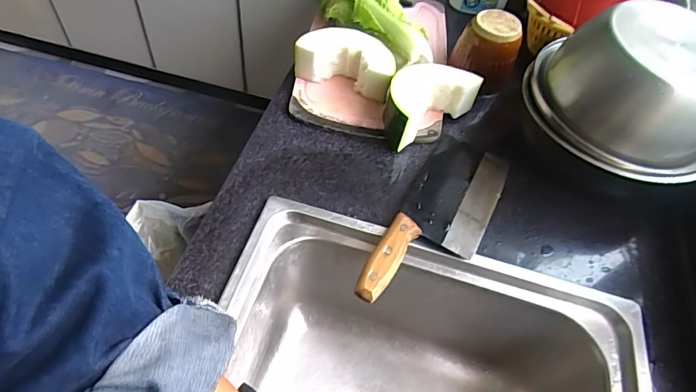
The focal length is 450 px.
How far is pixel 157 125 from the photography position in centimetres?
164.5

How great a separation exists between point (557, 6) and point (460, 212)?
392 mm

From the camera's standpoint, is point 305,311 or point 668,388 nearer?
point 668,388

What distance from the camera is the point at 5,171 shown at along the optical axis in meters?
0.208

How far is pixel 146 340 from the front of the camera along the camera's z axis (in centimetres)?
27.0

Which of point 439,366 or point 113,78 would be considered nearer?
point 439,366

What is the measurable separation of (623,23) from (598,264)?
28.2cm

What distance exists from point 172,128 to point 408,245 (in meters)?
1.348

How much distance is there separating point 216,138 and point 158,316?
1.453 meters

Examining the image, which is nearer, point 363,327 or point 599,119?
point 599,119

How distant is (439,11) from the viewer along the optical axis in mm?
871

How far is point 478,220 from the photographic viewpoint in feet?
1.908

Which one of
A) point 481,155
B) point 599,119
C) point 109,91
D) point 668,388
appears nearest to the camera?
point 668,388

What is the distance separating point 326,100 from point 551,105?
31.6 cm

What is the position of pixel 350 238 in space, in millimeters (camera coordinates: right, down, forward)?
(1, 52, 564)

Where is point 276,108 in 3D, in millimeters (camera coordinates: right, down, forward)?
(-112, -135, 684)

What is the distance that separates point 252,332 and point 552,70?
515 millimetres

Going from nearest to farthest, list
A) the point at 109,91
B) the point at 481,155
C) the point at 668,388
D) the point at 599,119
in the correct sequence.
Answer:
the point at 668,388 → the point at 599,119 → the point at 481,155 → the point at 109,91

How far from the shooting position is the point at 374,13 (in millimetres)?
707

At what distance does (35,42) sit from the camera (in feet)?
5.706

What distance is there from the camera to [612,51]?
0.546 m

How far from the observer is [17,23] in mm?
1675

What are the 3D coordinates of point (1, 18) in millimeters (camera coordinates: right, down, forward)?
(-1400, -716, 1664)
